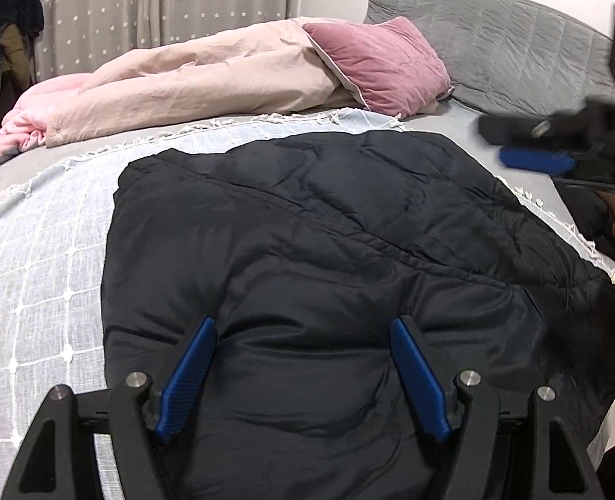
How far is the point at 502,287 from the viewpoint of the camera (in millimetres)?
129

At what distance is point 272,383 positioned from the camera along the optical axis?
98 millimetres

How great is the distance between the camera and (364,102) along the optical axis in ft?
2.381

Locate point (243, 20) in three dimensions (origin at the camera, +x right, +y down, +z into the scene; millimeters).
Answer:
(-510, -1852, 1780)

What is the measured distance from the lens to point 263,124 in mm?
609

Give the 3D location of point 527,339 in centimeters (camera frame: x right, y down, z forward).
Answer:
(10.8, 4.4, 10.8)

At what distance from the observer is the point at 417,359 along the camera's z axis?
0.278 feet

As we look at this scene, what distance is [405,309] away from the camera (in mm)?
122

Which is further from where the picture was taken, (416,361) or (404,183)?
(404,183)

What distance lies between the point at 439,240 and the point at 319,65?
803 millimetres

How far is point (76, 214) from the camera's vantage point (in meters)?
0.307

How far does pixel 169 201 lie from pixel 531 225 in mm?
246

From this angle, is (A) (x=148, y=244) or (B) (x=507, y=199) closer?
(A) (x=148, y=244)

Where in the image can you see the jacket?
(338, 280)

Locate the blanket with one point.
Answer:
[20,280]

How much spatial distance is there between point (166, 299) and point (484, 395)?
13.1 cm

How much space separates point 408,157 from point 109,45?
92.56 inches

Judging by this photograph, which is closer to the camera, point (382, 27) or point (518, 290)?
point (518, 290)

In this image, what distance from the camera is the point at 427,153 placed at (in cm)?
19.8
